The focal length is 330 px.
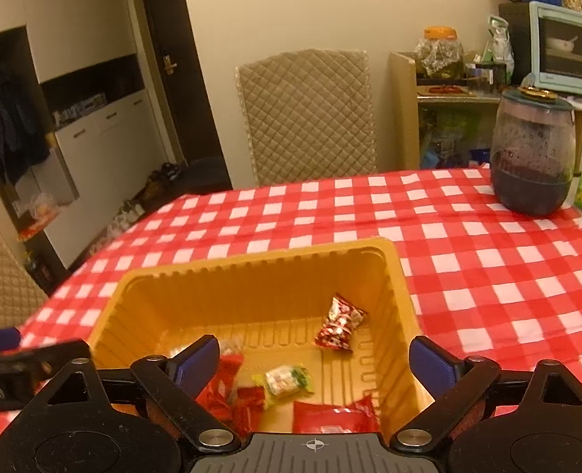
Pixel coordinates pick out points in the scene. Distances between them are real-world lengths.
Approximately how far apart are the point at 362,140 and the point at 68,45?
2236 mm

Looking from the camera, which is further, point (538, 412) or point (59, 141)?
point (59, 141)

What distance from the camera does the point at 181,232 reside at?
1.706 ft

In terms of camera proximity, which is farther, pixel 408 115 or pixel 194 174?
pixel 194 174

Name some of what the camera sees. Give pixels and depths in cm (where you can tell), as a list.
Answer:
- green-white candy [286, 379]: 25.1 cm
- red-and-white candy [339, 323]: 28.1 cm
- dark glass jar [532, 154]
- blue toaster oven [580, 55]

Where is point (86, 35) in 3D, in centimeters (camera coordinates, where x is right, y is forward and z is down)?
(-158.7, 188.9, -155.3)

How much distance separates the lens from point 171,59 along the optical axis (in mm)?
2714

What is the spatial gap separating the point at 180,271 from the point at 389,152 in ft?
3.769

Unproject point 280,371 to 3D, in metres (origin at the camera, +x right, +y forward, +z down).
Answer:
(-0.010, 0.258, 0.109)

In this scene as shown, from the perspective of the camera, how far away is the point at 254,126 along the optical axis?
1.089 metres

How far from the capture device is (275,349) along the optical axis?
29.4cm

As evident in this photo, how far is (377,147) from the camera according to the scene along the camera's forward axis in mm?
1279

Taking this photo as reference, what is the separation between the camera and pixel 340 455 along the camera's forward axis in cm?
5.0

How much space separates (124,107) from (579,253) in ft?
9.797

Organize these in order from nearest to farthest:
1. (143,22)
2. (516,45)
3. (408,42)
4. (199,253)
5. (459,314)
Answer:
(459,314)
(199,253)
(516,45)
(408,42)
(143,22)

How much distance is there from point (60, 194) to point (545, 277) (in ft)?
8.203

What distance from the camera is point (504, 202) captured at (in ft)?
1.321

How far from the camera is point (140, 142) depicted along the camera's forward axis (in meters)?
2.685
